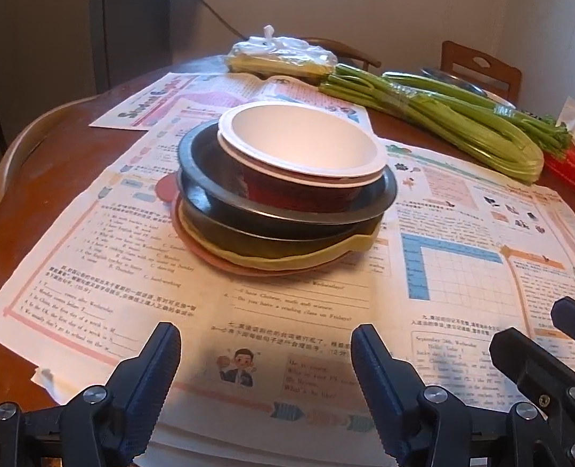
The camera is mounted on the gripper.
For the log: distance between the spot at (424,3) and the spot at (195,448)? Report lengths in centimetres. Around 162.3 cm.
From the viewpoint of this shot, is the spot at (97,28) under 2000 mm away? Yes
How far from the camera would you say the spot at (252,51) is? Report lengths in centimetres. Roughly 53.3 cm from the viewpoint.
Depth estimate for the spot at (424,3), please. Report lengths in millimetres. 1100 mm, roughly.
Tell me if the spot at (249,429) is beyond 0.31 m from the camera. No
